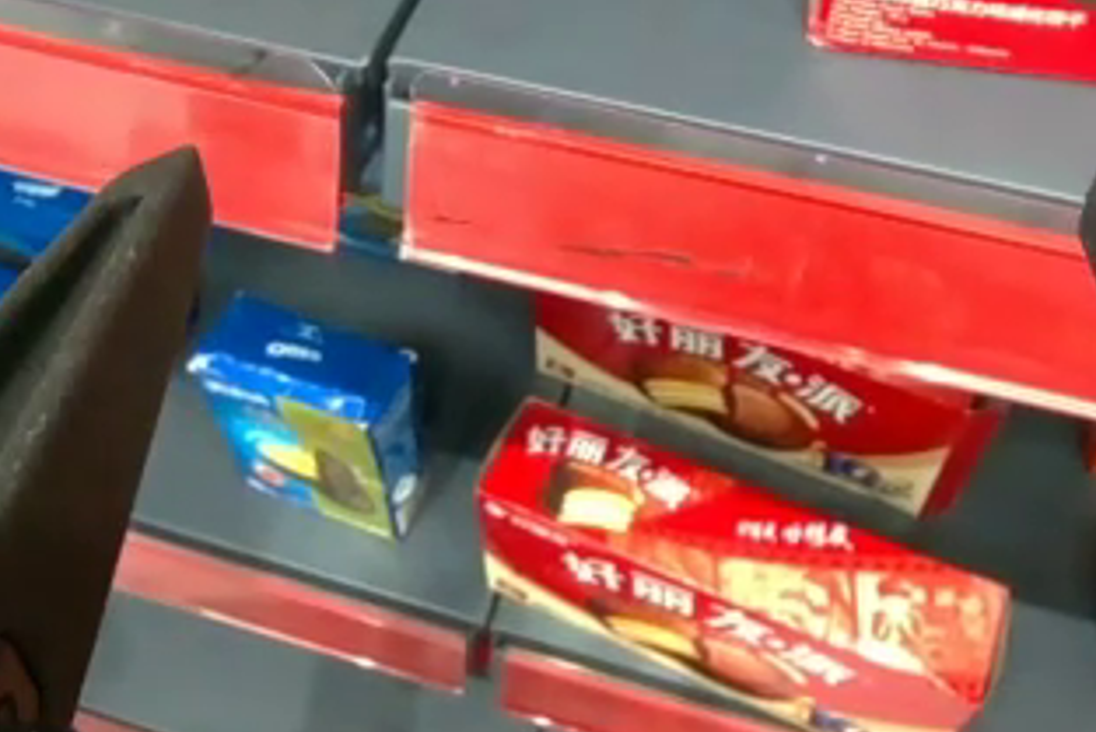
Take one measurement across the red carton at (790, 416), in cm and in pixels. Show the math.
Real size ≈ 25.0 cm
Opposite edges: (542, 356), (978, 462)
Apparent size = √((978 − 542)² + (462 − 356)²) = 449 px
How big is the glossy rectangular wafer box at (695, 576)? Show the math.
Real size ≈ 23.9 cm
Opposite edges: (480, 490), (987, 693)
Apparent size = √((987 − 480)² + (693 − 490)²) = 546 px
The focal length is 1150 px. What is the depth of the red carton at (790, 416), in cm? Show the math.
Depth = focal length × real size ÷ apparent size = 1150 × 25.0 ÷ 449 = 64.0 cm
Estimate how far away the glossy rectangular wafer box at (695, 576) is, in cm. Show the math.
Depth = focal length × real size ÷ apparent size = 1150 × 23.9 ÷ 546 = 50.3 cm
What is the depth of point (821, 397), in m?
0.600
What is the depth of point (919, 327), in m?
0.269
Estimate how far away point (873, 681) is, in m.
0.504
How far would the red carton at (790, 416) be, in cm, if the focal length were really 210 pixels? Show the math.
Depth = focal length × real size ÷ apparent size = 210 × 25.0 ÷ 449 = 11.7 cm
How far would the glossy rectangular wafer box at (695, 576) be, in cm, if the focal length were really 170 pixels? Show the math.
Depth = focal length × real size ÷ apparent size = 170 × 23.9 ÷ 546 = 7.4 cm
